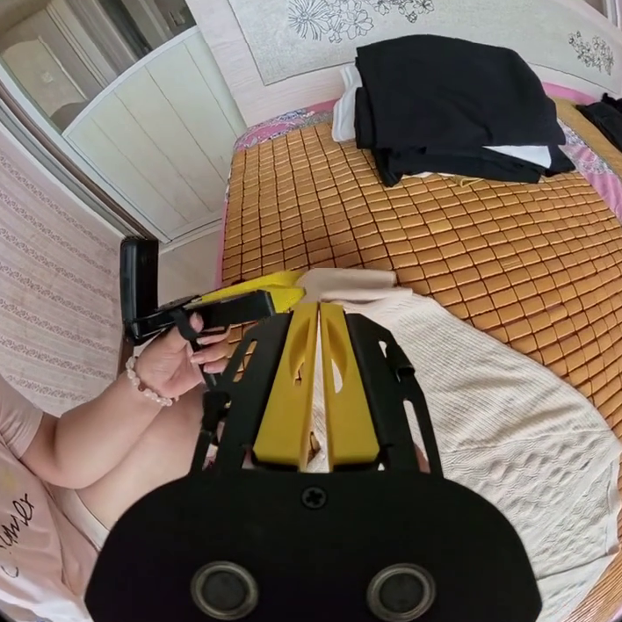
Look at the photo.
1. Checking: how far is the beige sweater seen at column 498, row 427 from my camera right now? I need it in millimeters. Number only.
213
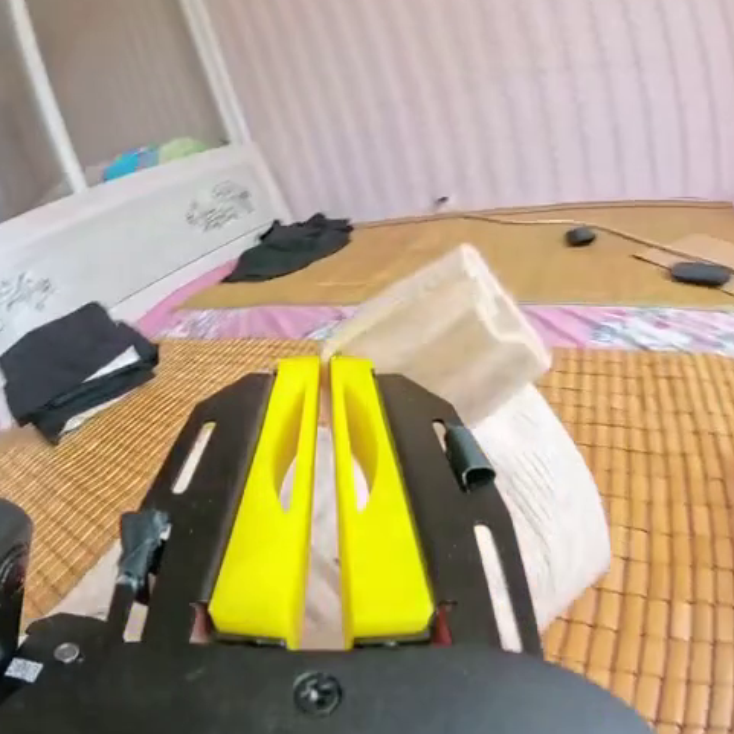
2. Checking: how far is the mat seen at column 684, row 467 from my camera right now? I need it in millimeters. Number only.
415
